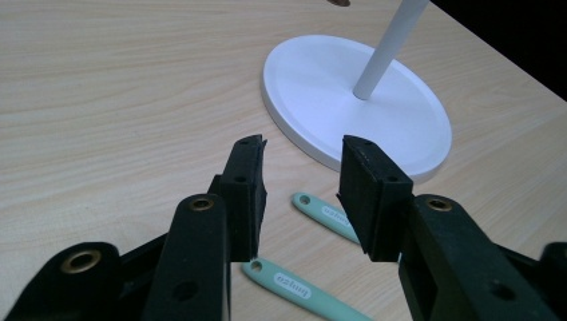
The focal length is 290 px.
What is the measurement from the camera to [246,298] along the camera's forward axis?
0.560 ft

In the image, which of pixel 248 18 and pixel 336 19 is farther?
pixel 336 19

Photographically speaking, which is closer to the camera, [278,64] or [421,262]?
[421,262]

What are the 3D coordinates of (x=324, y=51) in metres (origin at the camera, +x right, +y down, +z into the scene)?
(0.048, -0.128, 0.339)

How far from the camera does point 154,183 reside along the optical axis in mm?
199

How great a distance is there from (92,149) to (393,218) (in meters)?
0.206

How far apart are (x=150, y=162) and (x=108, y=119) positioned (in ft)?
0.168

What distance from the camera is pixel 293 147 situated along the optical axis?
0.824 ft

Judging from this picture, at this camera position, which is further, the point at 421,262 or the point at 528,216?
the point at 528,216

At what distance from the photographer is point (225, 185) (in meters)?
0.080

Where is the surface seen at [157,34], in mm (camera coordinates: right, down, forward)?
(-130, -130, 297)

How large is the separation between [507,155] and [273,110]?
278mm

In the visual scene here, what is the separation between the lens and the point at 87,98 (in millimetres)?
227

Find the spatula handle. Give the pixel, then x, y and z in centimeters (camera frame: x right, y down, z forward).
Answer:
[328,216], at (3.2, 4.0, 21.0)

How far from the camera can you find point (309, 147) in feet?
0.805

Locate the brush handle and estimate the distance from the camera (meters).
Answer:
(294, 288), 0.175 meters

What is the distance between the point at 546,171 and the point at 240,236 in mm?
401

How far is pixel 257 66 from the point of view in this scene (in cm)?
30.7

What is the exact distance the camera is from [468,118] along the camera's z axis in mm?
356
